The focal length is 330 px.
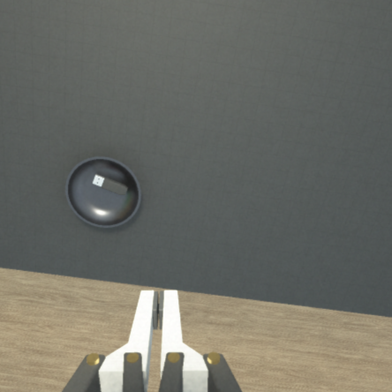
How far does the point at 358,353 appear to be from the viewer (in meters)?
1.676

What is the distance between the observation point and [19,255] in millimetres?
471

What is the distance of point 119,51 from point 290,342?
162.0 centimetres

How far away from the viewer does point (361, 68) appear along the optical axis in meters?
0.405

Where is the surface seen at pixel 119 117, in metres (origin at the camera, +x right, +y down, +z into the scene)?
(-0.095, -0.096, 0.409)

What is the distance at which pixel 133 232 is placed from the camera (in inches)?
18.34

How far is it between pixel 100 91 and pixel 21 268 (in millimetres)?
286

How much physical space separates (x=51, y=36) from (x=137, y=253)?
0.971 ft

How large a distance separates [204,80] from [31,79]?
20.6 centimetres

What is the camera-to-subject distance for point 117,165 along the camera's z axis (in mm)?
419

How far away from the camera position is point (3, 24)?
0.366m

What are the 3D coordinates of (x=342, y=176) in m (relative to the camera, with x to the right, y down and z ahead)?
(0.189, -0.025, 0.451)

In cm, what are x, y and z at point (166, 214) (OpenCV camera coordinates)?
(-4.1, 2.6, 45.9)

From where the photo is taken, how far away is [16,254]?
1.541 feet

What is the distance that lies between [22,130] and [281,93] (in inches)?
12.70

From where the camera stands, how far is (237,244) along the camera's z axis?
48.0 cm

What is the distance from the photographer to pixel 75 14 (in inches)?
14.45
